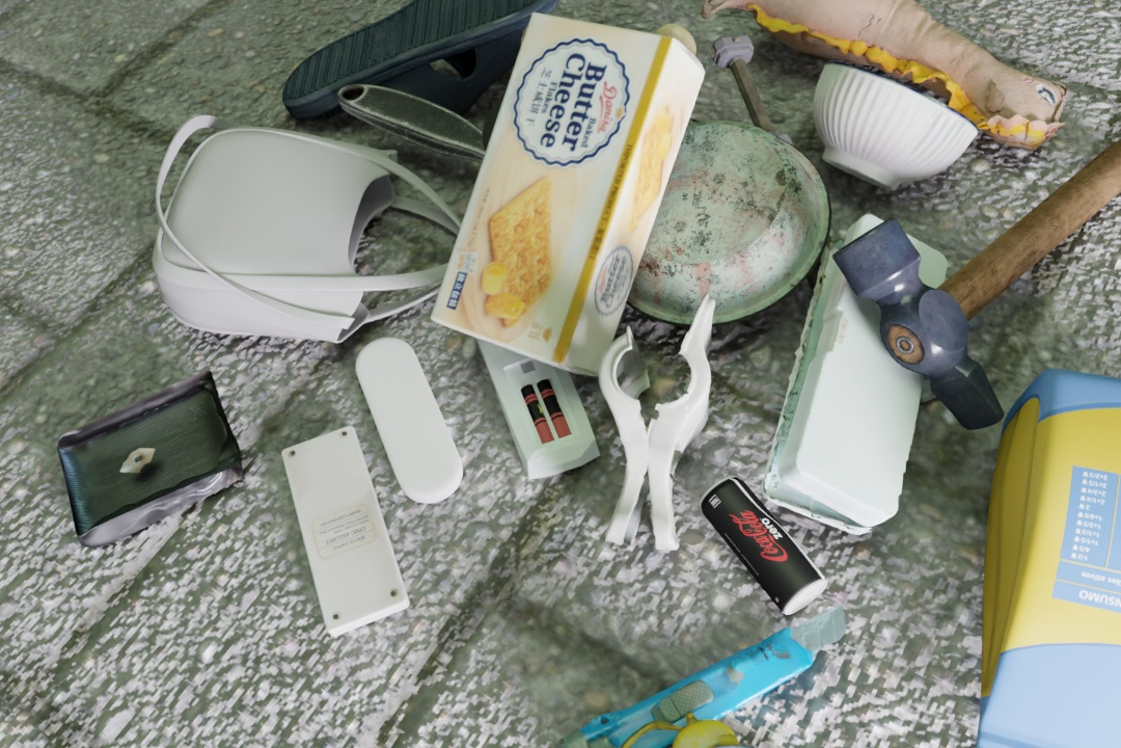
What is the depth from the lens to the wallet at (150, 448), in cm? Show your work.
Edges: (69, 501), (231, 427)
Real size parallel to the image plane ≈ 11.9 cm
Size in pixels = √((231 - 69)² + (501 - 427)²) = 178 px
Focal length ≈ 950 px
Distance from the camera = focal length × real size / size in pixels = 950 × 11.9 / 178 = 63.5 cm
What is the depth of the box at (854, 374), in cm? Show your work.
Edges: (834, 249), (772, 503)
Real size parallel to the image plane ≈ 15.6 cm
Size in pixels = √((834 - 772)² + (503 - 249)²) = 261 px
Distance from the camera = focal length × real size / size in pixels = 950 × 15.6 / 261 = 56.8 cm
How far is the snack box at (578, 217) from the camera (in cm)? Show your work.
Edges: (626, 29), (516, 353)
Real size parallel to the image plane ≈ 21.7 cm
Size in pixels = √((626 - 516)² + (353 - 29)²) = 342 px
Distance from the camera = focal length × real size / size in pixels = 950 × 21.7 / 342 = 60.3 cm
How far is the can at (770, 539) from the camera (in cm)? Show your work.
Edges: (715, 485), (809, 603)
Real size parallel to the image plane ≈ 8.8 cm
Size in pixels = √((809 - 715)² + (603 - 485)²) = 151 px
Distance from the camera = focal length × real size / size in pixels = 950 × 8.8 / 151 = 55.4 cm
